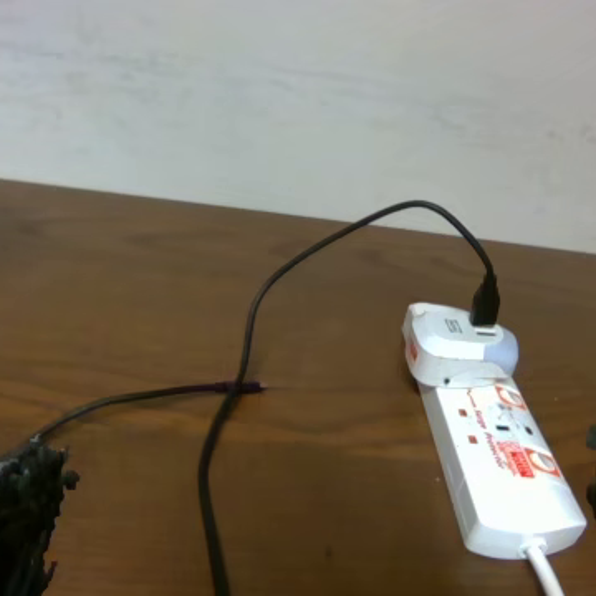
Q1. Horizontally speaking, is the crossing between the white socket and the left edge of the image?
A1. yes

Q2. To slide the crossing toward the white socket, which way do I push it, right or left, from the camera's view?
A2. right

